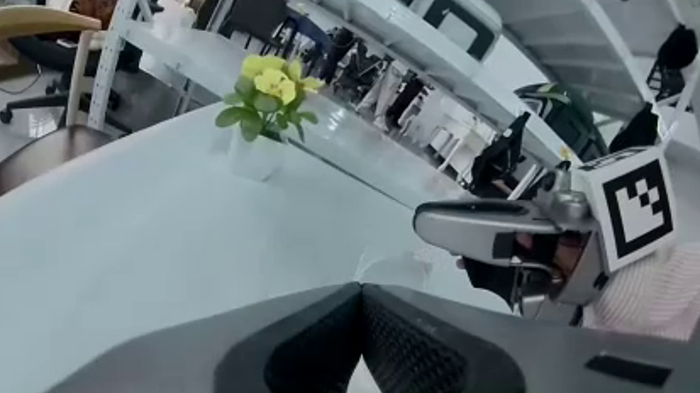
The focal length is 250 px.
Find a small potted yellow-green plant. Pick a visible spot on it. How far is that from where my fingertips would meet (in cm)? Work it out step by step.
Where the fingertips would meet: at (372, 278), depth ≈ 11.0 cm
Small potted yellow-green plant: at (268, 99), depth ≈ 26.8 cm
Ahead = object depth − fingertip depth = 26.8 − 11.0 = 15.8 cm
Right of the fingertips ≈ -10.2 cm
Down from the fingertips ≈ -12.2 cm
Distance = √(ahead² + right² + down²) = √(15.8² + (-10.2)² + (-12.2)²) = 22.4 cm
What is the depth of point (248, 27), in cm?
169.4
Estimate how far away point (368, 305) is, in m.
0.099
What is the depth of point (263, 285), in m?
0.204
